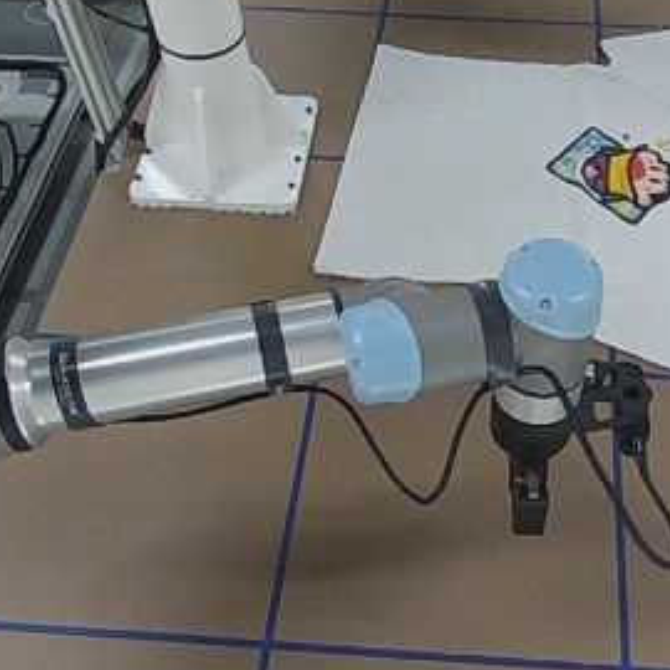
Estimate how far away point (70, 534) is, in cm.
110.0
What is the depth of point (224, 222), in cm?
139.8
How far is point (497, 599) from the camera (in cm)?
105.5
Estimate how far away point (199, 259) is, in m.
1.354
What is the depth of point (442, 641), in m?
1.027
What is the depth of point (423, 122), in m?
1.523
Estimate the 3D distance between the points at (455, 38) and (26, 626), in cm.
121.9
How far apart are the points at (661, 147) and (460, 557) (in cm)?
79.4
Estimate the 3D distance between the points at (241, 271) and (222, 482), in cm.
35.4
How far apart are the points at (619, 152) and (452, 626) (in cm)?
84.8
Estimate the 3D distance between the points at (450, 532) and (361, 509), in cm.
11.2
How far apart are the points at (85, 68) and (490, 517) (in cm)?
87.8
